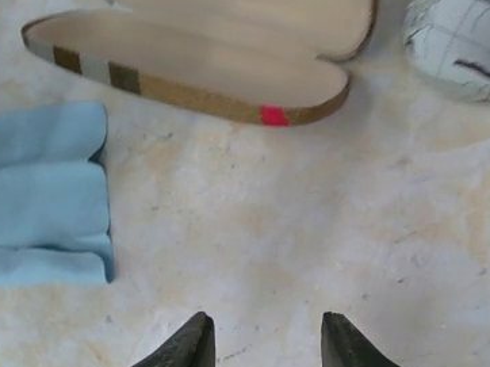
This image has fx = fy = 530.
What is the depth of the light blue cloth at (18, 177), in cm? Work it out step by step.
Actual size ~ 10.2 cm
Endpoints: (15, 113), (23, 284)
Size in the image = sqrt((23 - 15)**2 + (284 - 113)**2) = 171 px
Depth = focal length * actual size / size in the image = 530 * 10.2 / 171 = 31.6 cm
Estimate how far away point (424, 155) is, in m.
0.228
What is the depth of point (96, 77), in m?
0.228
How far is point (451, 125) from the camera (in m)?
0.225
